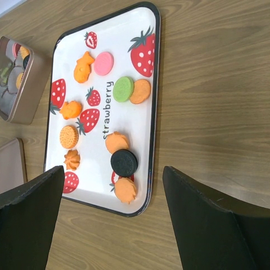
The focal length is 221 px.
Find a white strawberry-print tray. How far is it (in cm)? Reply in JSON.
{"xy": [139, 130], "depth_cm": 36.1}
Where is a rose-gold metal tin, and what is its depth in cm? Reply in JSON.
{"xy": [36, 84], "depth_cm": 51.8}
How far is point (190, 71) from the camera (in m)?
0.324
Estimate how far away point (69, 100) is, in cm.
47.5
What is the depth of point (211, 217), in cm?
7.7
